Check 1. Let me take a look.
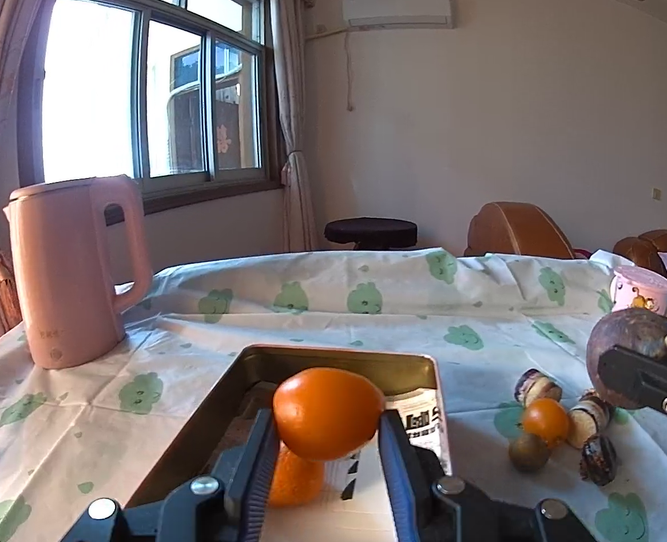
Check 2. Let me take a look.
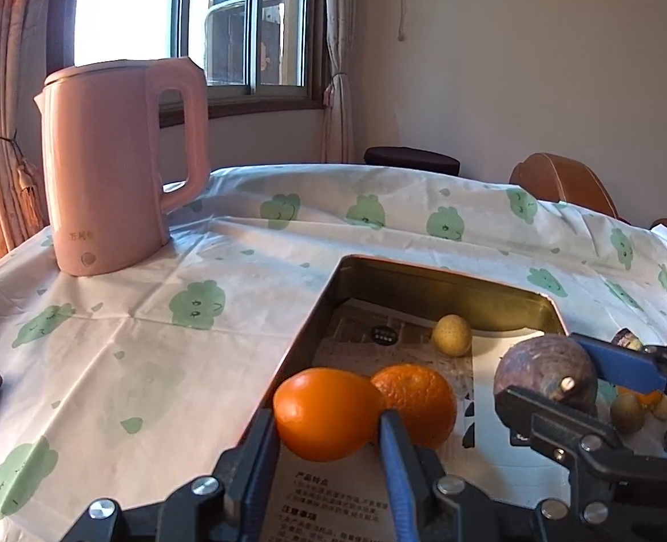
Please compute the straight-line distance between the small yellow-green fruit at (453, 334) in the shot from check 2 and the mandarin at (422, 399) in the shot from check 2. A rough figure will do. Around 77 millimeters.
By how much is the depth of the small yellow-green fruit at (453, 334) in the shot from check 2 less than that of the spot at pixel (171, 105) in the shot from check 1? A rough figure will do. 1277 millimeters.
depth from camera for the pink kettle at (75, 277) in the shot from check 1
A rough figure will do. Around 316 millimeters.
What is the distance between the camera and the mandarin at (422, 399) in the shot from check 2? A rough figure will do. Around 138 millimeters.
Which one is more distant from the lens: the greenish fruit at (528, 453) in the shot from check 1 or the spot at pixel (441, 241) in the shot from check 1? The spot at pixel (441, 241) in the shot from check 1.
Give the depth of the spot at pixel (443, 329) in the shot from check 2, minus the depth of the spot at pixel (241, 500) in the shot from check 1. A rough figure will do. 144 millimeters.
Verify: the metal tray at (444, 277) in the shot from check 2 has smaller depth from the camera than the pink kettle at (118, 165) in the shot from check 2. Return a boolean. True
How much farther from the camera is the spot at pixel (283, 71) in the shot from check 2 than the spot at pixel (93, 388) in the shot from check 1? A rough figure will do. 1671 millimeters.
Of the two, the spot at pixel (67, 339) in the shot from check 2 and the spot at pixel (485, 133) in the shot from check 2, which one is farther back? The spot at pixel (485, 133) in the shot from check 2.
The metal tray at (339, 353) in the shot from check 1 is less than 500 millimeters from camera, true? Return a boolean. True
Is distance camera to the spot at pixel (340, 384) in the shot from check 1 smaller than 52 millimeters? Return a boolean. False
